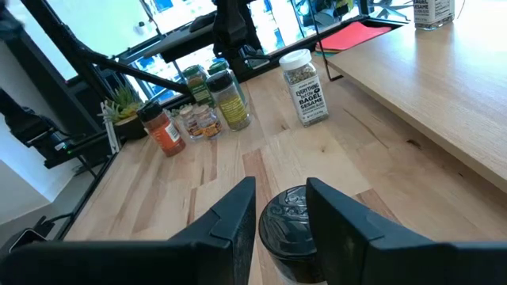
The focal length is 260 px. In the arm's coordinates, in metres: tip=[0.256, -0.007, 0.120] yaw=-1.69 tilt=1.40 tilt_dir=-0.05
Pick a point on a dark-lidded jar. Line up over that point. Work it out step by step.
Dark-lidded jar: at (289, 229)
Spot straight below the gripper: (297, 221)
Gap right in the image ~ -0.005 m
Gap up in the image ~ -0.004 m
Image right, in the arm's axes = (cos(yaw), sin(yaw)) = (cos(-1.69), sin(-1.69)) = (-0.119, -0.993)
Image up, in the arm's axes = (-sin(yaw), cos(yaw)) = (0.993, -0.119)
Move = gap right * image right + gap up * image up = -0.005 * (-0.119, -0.993) + (-0.004) * (0.993, -0.119) = (-0.003, 0.005) m
Target = tip + move = (0.256, -0.007) + (-0.003, 0.005) = (0.253, -0.002) m
Length of the move = sqrt((-0.003)**2 + 0.005**2) = 0.006 m
Lined up before the move (within 0.02 m)? 0.006 < 0.02, so yes
